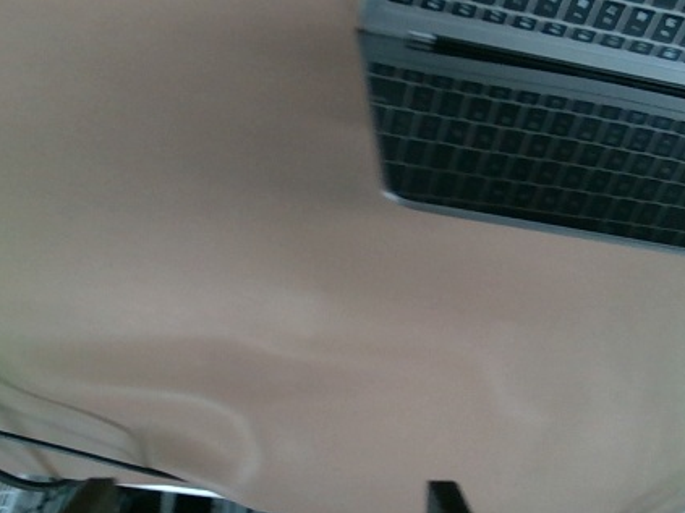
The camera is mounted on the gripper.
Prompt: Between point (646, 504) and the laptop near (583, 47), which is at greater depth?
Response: Point (646, 504)

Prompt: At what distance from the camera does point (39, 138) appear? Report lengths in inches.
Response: 16.3 inches

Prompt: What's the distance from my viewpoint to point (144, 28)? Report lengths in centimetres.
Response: 37.4 centimetres

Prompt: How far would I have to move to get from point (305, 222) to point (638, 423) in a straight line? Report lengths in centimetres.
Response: 40.4 centimetres

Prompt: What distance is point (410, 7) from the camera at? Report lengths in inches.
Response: 14.6 inches

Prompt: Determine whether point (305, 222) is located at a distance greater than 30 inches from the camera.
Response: No

